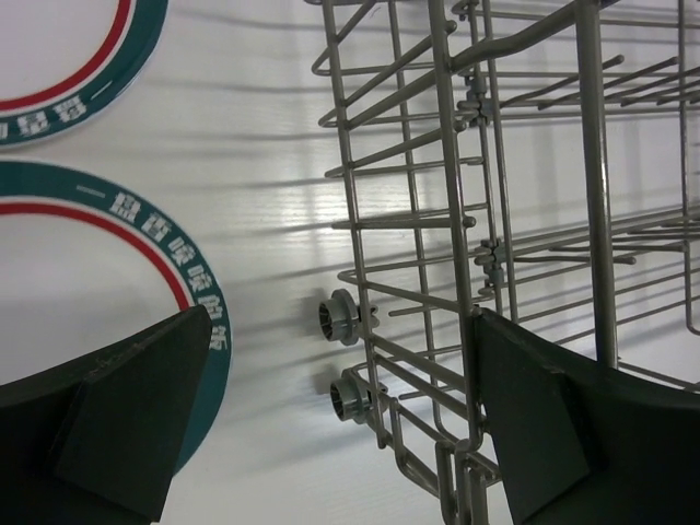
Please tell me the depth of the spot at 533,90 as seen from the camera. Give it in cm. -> 33.8 cm
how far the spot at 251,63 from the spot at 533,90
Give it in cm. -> 22.0 cm
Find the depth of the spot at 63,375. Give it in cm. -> 8.6 cm
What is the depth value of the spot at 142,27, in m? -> 0.222 m
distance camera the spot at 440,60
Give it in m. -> 0.131 m
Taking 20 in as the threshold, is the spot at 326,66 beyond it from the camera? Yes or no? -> No
